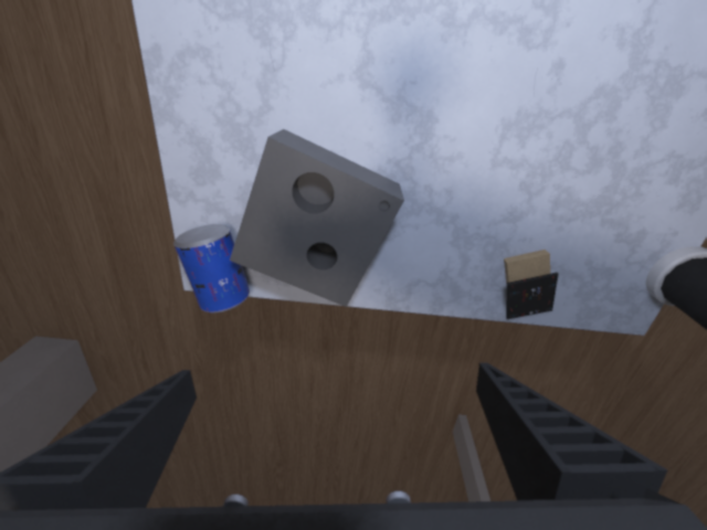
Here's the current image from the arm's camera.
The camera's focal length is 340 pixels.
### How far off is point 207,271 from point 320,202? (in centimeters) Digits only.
18

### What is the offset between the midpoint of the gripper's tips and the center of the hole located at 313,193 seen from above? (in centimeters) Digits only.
5

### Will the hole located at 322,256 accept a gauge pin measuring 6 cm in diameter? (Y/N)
N

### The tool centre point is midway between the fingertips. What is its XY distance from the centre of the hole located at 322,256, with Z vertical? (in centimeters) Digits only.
10

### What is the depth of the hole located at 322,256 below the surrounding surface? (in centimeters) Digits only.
5

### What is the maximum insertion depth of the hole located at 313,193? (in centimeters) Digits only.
3

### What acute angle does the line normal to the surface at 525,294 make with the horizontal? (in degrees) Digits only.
75

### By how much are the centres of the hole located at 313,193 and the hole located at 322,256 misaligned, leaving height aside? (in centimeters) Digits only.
8

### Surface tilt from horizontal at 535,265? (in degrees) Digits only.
0

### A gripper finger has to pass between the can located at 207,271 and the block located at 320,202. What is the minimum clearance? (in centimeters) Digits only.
1

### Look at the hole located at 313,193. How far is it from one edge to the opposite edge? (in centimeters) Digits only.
5

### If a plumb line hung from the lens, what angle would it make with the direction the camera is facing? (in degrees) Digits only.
28

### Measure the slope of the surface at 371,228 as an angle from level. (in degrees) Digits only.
0

